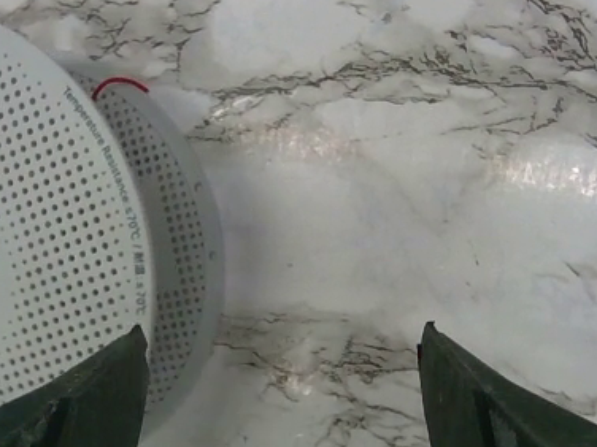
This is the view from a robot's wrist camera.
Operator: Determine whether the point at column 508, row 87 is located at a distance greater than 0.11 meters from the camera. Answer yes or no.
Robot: yes
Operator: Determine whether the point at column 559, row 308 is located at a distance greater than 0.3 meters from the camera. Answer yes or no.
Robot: no
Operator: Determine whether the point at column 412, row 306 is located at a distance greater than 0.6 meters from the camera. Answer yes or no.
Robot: no
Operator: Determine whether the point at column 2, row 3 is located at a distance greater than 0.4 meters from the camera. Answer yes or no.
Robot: no
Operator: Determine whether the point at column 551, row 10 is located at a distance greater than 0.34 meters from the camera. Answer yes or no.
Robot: no
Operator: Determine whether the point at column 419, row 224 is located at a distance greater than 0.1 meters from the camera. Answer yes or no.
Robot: yes
